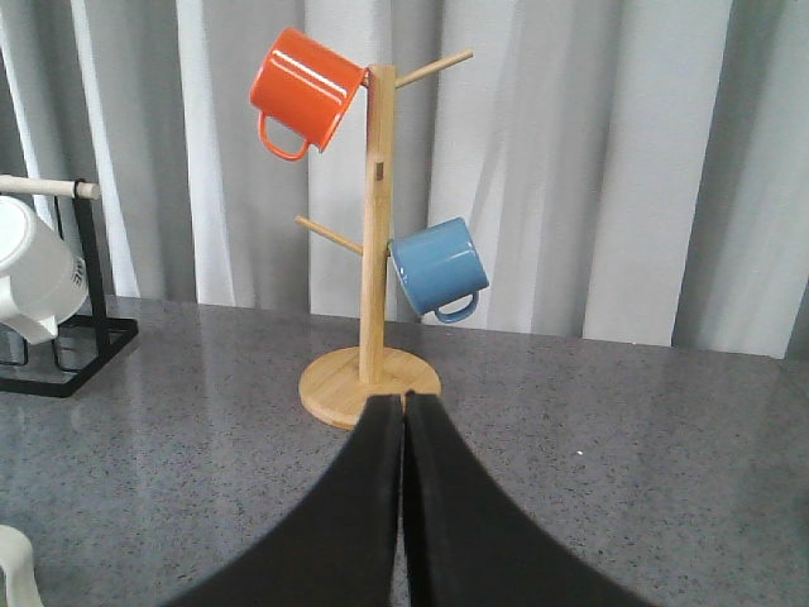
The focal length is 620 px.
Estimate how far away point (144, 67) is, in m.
0.678
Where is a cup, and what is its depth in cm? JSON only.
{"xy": [43, 278], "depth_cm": 51.2}
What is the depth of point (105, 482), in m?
0.456
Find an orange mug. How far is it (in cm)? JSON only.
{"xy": [305, 85], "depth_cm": 45.3}
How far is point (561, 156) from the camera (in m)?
0.631
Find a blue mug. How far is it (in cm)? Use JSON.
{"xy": [436, 262], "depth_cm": 50.4}
